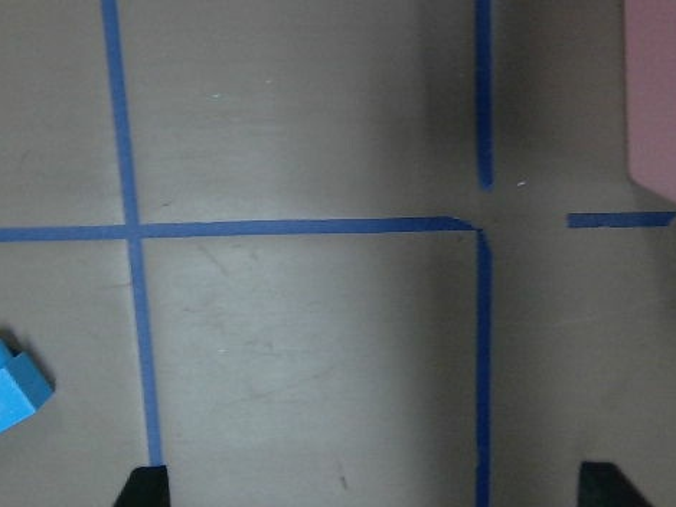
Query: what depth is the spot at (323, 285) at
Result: 466 millimeters
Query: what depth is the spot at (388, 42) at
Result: 429 millimeters
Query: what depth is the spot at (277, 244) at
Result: 459 millimeters
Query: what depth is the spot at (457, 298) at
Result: 468 millimeters
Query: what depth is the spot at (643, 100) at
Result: 408 millimeters
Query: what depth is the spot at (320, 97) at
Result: 437 millimeters
